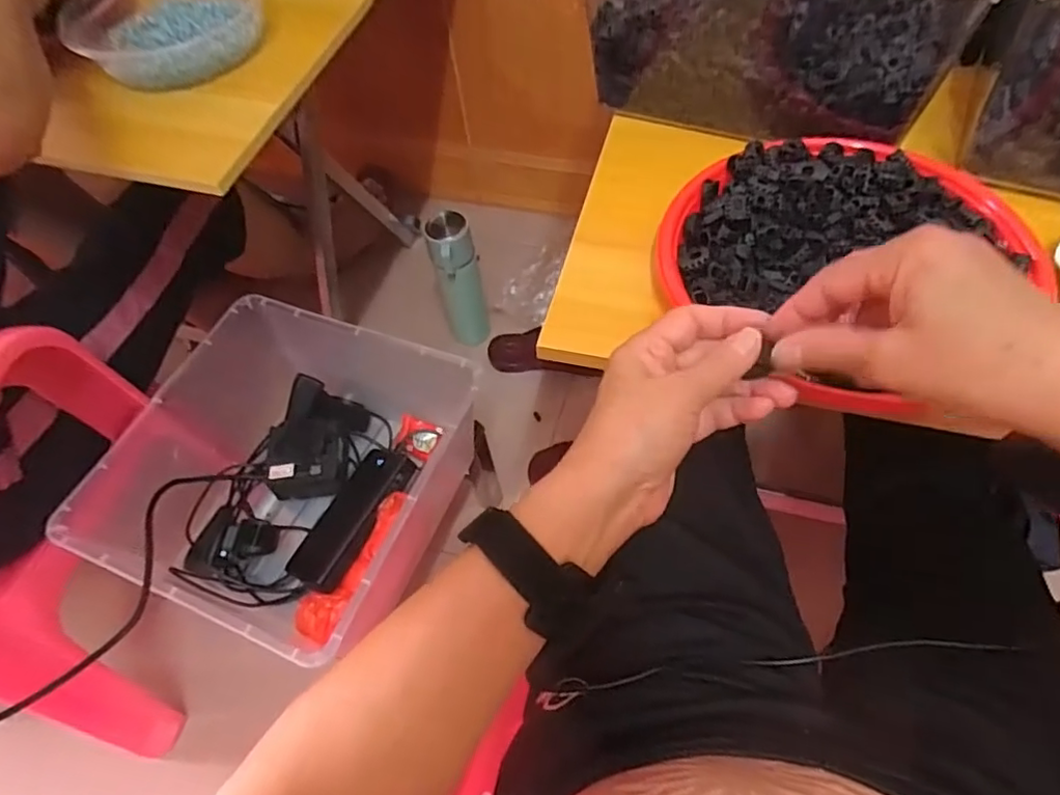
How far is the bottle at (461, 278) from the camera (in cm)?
98.5
